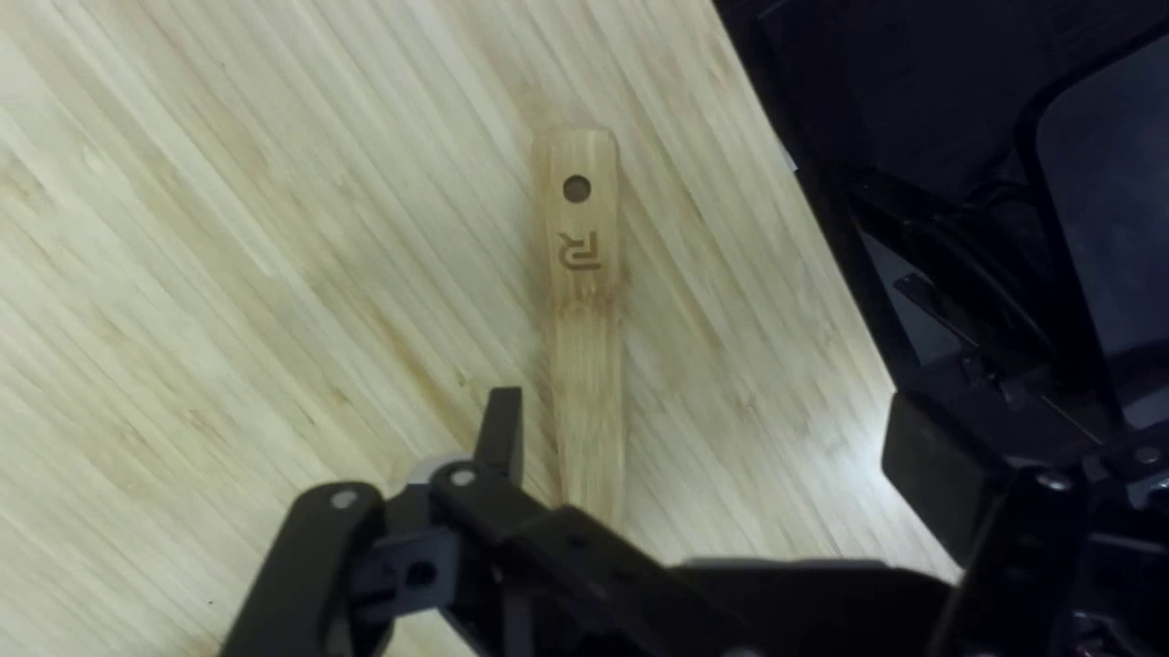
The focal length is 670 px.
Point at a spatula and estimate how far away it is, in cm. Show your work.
Position in the image: (585, 338)
Endpoints: (545, 331), (622, 326)
Apparent span = √((622 - 545)² + (331 - 326)²) = 77 px
Real span ≈ 2.4 cm
Distance = focal length × real span / apparent span = 670 × 2.4 / 77 = 20.9 cm
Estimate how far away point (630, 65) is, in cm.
18.1
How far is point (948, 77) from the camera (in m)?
0.97
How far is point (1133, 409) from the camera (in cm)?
32.9
